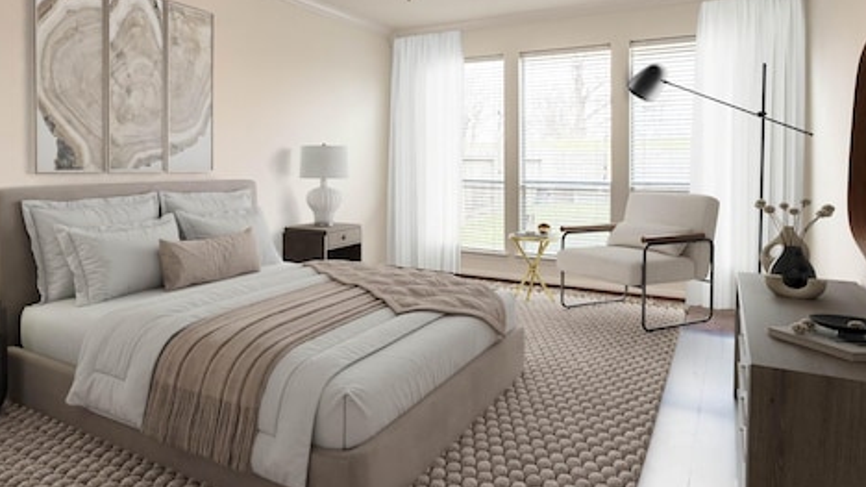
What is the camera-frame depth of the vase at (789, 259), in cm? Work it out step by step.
Edges: (782, 228), (815, 298)
Actual size across the view ≈ 30.2 cm
Apparent size = √((815 − 782)² + (298 − 228)²) = 77 px
Focal length ≈ 620 px
Distance from the camera = focal length × actual size ÷ apparent size = 620 × 30.2 ÷ 77 = 243.2 cm
